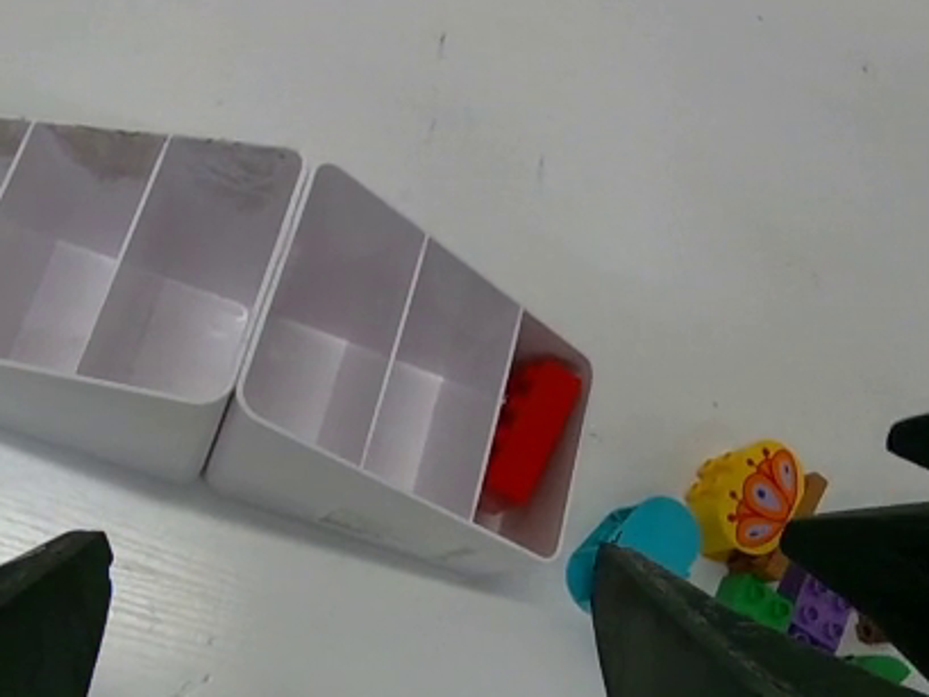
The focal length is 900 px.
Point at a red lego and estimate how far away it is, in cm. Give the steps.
Position in the image: (541, 396)
Edge pixels: (495, 508), (555, 359)
Apparent size = sqrt((555 - 495)^2 + (508 - 359)^2) = 161 px
Real size: about 7.0 cm
Distance = focal length * real size / apparent size = 900 * 7.0 / 161 = 39.1 cm
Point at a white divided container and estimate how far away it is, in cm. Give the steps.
Position in the image: (328, 407)
Edge pixels: (259, 322), (577, 436)
Apparent size = sqrt((577 - 259)^2 + (436 - 322)^2) = 338 px
Real size: about 15.4 cm
Distance = focal length * real size / apparent size = 900 * 15.4 / 338 = 41.0 cm
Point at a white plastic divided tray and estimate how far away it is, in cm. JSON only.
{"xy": [55, 282], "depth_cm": 39.2}
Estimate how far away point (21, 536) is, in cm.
37.1
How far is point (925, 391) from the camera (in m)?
0.530
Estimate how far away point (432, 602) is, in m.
0.415
